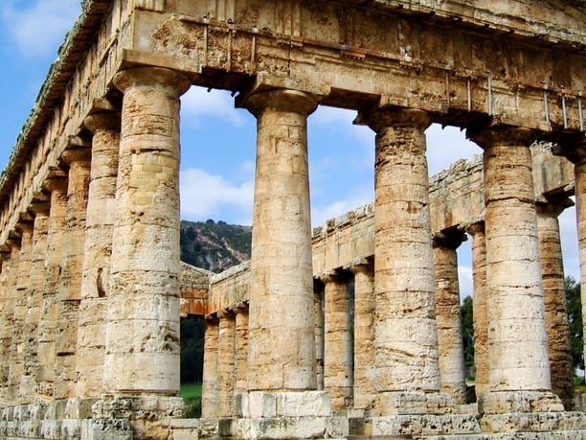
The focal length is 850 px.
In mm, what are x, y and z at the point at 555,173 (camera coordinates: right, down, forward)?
(7818, -1364, 24731)

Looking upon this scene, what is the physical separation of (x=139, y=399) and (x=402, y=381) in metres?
5.31

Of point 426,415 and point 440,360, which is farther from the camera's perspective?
point 440,360

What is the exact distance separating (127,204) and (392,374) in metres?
6.25

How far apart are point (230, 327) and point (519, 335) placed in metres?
23.0

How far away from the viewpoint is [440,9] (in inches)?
737

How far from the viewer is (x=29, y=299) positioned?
85.4ft

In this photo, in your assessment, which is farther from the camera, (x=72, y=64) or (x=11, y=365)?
(x=11, y=365)

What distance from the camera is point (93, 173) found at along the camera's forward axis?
1962cm

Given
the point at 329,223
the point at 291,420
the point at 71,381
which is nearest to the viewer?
the point at 291,420

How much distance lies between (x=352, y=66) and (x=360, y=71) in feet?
0.67

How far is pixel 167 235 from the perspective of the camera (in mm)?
16013

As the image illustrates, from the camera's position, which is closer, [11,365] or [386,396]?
[386,396]

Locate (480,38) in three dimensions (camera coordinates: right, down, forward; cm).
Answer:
(444, -429, 1975)

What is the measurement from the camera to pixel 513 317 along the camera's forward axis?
61.4 ft

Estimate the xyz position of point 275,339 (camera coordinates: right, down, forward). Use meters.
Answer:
(-0.33, 2.27, 16.19)

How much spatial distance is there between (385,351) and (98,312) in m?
6.24

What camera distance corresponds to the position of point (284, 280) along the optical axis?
16482 millimetres

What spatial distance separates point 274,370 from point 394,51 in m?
7.51

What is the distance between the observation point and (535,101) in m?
20.2

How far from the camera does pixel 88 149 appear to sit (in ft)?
71.2

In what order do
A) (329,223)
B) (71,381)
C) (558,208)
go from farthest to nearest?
(329,223)
(558,208)
(71,381)

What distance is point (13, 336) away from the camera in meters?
27.8
